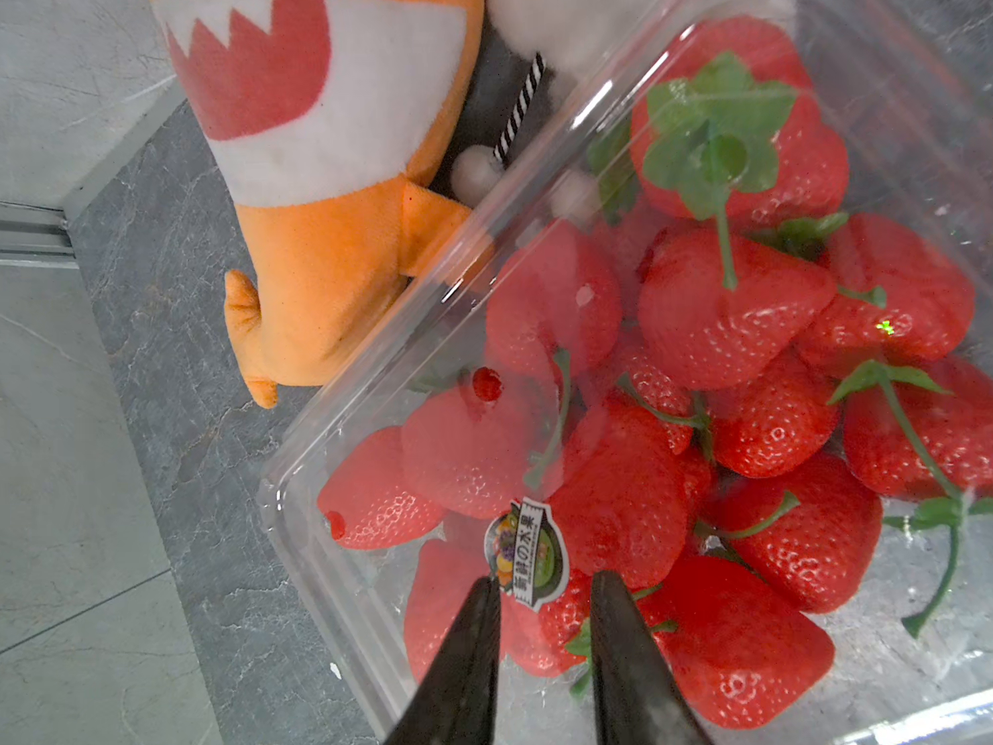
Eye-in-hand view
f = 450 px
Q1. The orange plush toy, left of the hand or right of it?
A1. Left

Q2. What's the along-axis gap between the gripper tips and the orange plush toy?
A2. 7.9cm

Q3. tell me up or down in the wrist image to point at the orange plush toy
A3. Up

